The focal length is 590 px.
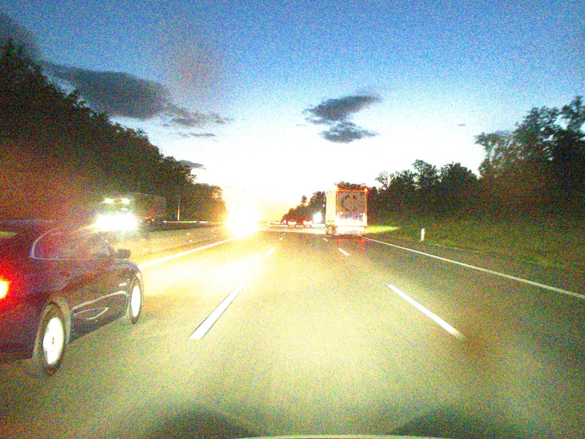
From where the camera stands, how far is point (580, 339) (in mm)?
7759

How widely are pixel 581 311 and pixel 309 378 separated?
21.7ft

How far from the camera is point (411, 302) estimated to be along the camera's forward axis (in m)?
11.1

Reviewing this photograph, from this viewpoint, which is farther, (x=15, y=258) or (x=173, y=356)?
(x=173, y=356)

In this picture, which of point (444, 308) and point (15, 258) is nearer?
point (15, 258)

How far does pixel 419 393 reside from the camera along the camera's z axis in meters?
5.38

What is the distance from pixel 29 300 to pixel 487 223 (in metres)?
43.1

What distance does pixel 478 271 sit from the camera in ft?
59.4

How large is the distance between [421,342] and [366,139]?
40972 mm

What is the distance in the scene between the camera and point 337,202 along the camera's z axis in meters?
47.8

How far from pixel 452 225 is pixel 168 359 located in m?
48.0

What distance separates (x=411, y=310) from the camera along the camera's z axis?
10.3 m

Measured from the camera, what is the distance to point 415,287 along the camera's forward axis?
13761 mm

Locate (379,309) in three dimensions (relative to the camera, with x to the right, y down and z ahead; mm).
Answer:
(1514, 1492, 10214)

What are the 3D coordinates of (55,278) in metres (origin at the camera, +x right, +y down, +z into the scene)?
(-2.25, 0.54, 5.71)

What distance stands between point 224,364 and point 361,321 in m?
3.23

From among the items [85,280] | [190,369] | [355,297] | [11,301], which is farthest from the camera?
[355,297]

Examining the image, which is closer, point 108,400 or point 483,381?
point 108,400

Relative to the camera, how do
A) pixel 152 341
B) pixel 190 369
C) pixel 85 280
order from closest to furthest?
pixel 190 369
pixel 85 280
pixel 152 341

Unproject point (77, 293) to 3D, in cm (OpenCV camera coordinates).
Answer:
(-222, 72, 620)

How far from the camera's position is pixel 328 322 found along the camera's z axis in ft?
28.9

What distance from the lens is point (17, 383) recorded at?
5.61m

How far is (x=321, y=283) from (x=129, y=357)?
808 centimetres
